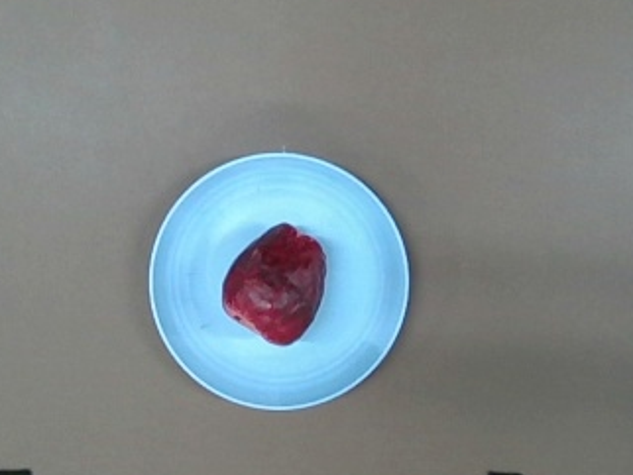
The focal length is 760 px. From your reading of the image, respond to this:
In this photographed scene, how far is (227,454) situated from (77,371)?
0.454 ft

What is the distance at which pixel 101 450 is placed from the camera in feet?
2.032

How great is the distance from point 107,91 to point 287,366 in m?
0.260

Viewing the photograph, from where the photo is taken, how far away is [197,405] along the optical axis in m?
0.618

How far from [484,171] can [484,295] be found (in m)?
0.099

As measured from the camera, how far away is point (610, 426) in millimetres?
627

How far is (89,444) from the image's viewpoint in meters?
0.619

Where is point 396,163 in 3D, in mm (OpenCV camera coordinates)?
(63, -59, 606)

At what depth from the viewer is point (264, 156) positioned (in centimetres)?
58.6

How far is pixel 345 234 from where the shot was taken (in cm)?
59.9

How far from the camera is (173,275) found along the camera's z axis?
59.2 centimetres

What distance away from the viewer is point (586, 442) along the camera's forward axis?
62.7 cm

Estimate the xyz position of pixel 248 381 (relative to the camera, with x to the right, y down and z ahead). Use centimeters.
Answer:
(-5.4, 11.4, 60.1)

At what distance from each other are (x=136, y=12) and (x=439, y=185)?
274 millimetres

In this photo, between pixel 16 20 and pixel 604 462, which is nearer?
pixel 16 20

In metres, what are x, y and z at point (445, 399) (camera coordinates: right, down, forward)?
(0.104, 0.132, 0.622)

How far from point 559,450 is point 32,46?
534 millimetres

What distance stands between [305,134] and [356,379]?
0.197m

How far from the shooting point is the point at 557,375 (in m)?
0.622
